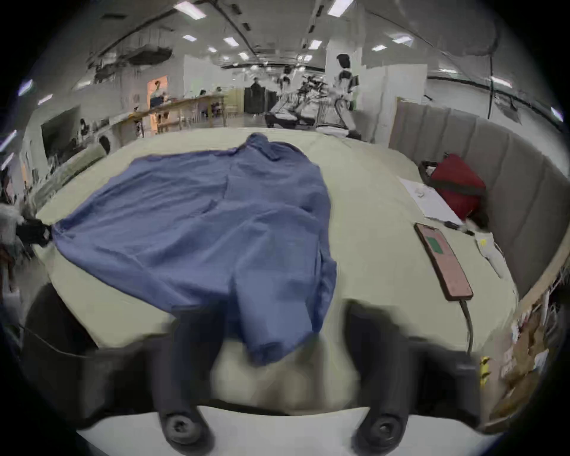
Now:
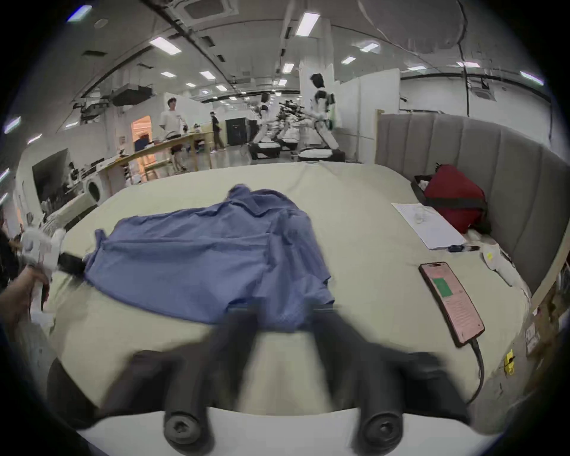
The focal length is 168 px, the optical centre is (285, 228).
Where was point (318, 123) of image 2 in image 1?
[338, 102]
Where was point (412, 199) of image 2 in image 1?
[417, 179]
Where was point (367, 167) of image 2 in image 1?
[380, 147]
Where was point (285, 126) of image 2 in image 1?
[305, 101]
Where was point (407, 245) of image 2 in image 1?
[406, 207]
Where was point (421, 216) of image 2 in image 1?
[423, 191]
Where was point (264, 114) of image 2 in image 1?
[285, 85]
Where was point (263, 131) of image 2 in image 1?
[282, 103]
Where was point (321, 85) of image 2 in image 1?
[347, 65]
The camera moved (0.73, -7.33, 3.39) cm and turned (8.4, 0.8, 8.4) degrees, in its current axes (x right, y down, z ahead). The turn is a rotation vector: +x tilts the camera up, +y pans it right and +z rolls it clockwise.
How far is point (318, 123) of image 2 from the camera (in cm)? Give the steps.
Same point in image 1: (338, 102)
Lens distortion: too large to triangulate
Depth ≈ 208.8 cm
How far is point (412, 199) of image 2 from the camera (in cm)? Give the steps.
Same point in image 1: (417, 179)
Lens distortion: too large to triangulate
Depth ≈ 46.3 cm
